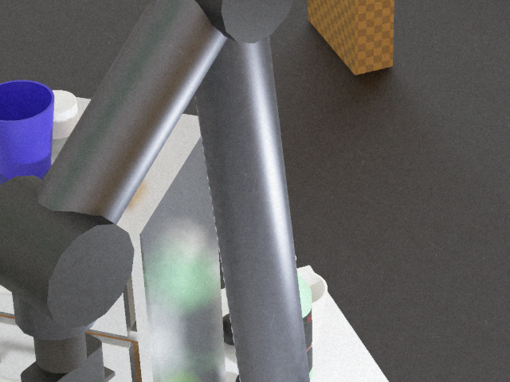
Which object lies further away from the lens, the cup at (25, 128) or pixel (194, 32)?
the cup at (25, 128)

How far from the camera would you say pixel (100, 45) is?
4.23 meters

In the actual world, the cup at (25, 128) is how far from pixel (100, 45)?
2.47 meters

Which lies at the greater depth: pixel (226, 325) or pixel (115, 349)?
pixel (226, 325)

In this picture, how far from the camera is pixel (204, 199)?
1.94 meters

